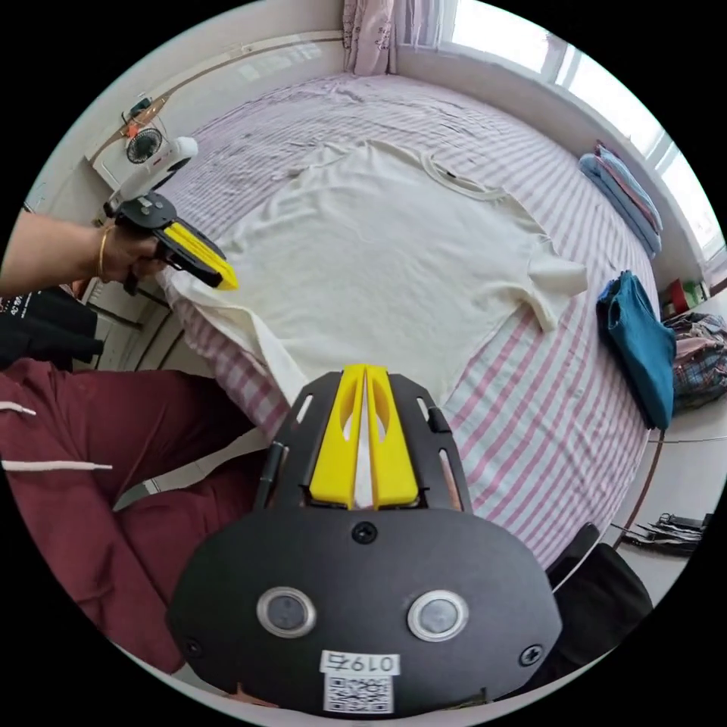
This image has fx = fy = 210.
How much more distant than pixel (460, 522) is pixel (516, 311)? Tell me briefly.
Close to 10.1in.

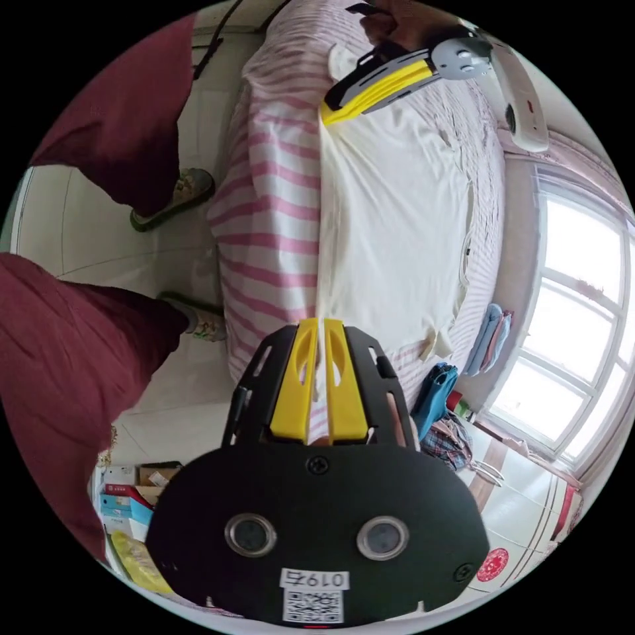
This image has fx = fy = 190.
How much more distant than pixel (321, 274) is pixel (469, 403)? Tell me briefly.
Close to 58.4in.

